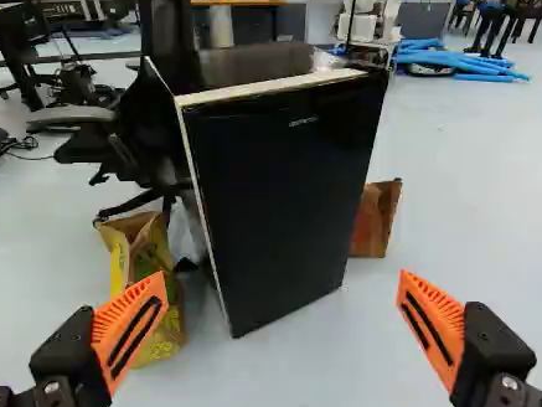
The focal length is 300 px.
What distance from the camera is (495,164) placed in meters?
1.825

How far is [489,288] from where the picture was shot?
1.119 meters

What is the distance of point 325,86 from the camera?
60.5cm

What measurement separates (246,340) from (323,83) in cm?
82.5

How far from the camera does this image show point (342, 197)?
0.816 metres

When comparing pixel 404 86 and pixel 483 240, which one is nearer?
pixel 483 240

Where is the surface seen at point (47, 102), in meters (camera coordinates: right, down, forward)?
(-1.793, -0.811, 2.452)

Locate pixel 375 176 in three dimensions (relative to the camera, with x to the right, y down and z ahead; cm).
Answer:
(62.2, -15.7, 174.4)

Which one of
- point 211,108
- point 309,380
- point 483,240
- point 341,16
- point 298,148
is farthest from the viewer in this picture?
point 341,16

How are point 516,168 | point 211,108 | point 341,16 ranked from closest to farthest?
1. point 211,108
2. point 516,168
3. point 341,16

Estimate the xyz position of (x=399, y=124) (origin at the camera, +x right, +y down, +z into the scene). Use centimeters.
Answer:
(100.6, -61.1, 228.8)

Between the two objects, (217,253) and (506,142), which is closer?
(217,253)

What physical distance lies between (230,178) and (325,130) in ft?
0.770

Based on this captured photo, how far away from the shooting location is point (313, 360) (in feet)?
3.042

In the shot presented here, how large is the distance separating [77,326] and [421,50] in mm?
3977

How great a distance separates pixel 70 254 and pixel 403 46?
12.097 feet

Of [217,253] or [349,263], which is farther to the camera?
[349,263]

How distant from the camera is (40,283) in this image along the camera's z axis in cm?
119.6

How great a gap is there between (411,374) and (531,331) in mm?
496

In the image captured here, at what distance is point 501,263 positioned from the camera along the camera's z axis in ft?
3.980

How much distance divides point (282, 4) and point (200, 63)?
8.336 feet

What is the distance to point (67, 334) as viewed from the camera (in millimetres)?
125

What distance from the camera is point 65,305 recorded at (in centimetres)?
111.0
